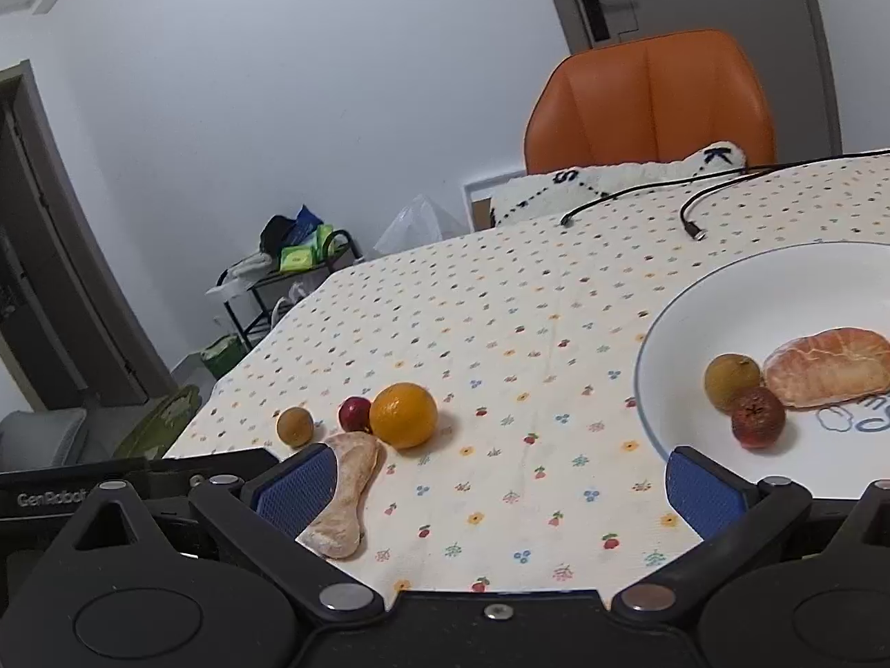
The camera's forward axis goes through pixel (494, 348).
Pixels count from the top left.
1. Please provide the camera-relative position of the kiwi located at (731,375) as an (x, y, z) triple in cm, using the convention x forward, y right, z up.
21.6, 10.4, -2.2
